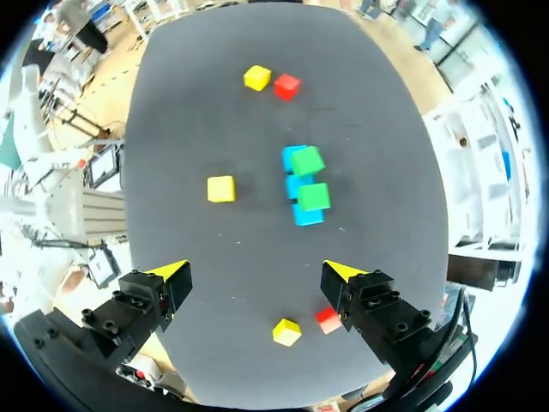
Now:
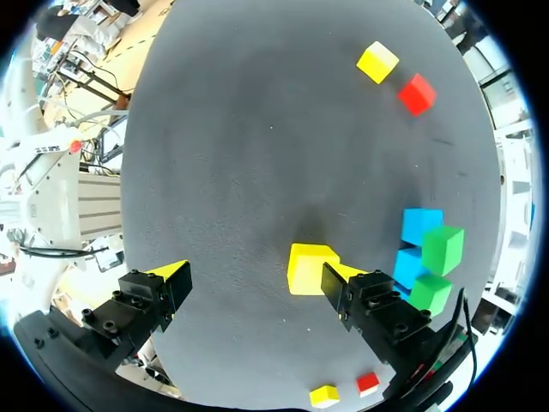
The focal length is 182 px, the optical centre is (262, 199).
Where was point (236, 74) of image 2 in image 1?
[184, 107]
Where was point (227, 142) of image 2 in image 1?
[181, 140]
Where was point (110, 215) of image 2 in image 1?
[108, 222]
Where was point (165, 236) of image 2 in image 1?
[152, 194]
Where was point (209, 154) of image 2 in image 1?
[173, 148]
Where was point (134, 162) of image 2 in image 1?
[134, 160]
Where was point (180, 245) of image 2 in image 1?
[160, 197]
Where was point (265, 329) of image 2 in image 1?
[210, 244]
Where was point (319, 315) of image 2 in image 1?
[242, 228]
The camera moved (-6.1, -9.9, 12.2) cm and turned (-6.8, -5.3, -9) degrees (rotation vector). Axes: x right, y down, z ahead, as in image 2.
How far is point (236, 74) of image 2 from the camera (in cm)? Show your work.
Same point in image 1: (184, 107)
Lens distortion: too large to triangulate
Depth by eye ≈ 13.6 cm
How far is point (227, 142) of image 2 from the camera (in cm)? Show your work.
Same point in image 1: (181, 140)
Lens distortion: too large to triangulate
Depth by eye ≈ 13.8 cm
